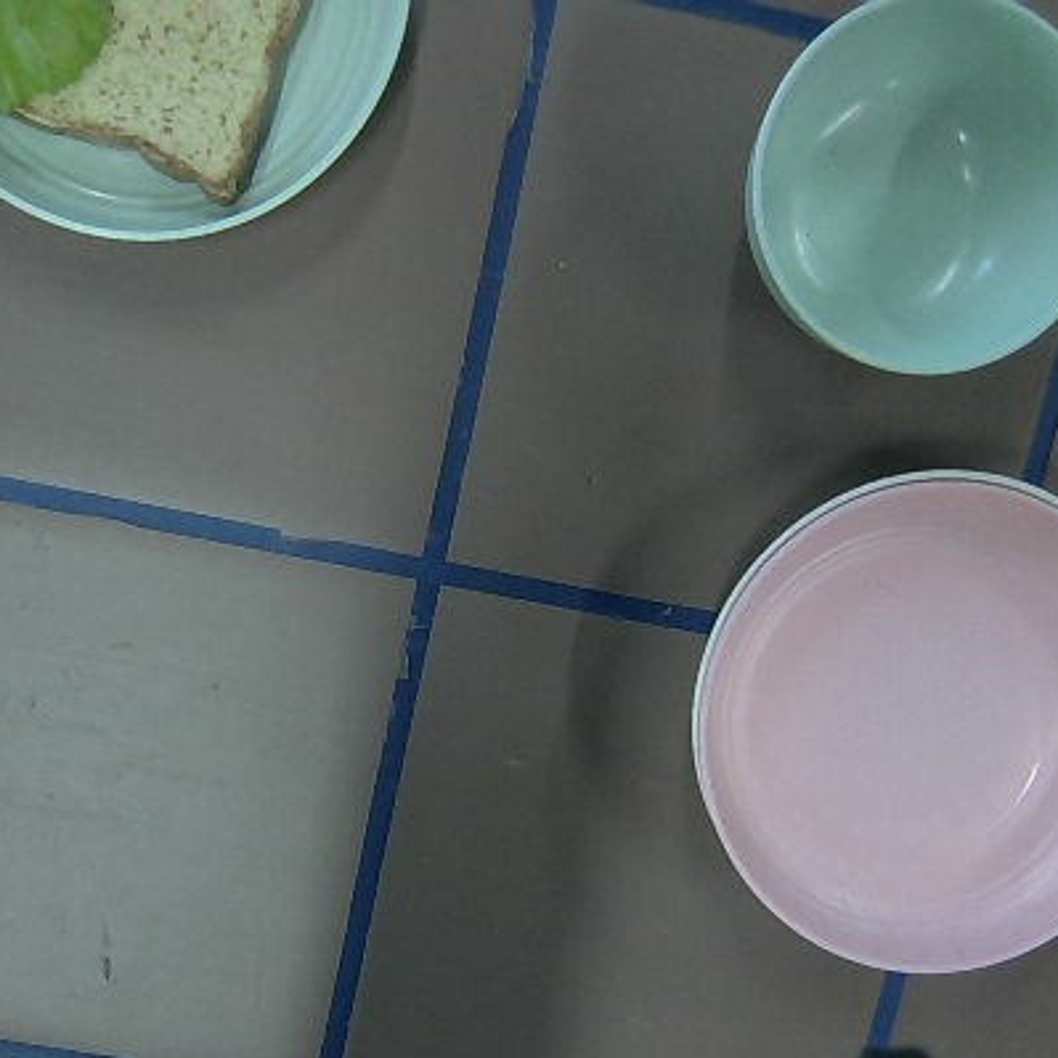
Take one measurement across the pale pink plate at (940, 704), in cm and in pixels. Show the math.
Real size ~ 20.9 cm
Edge pixels: (828, 503), (1046, 940)
Apparent size = sqrt((1046 - 828)**2 + (940 - 503)**2) = 488 px
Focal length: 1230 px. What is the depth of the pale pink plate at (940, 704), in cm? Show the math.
Depth = focal length * real size / apparent size = 1230 * 20.9 / 488 = 52.7 cm
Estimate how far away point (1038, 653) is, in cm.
52.3
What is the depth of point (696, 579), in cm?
52.1
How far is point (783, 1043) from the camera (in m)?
0.553
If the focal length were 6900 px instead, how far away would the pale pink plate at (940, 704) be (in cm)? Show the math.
Depth = focal length * real size / apparent size = 6900 * 20.9 / 488 = 295.5 cm
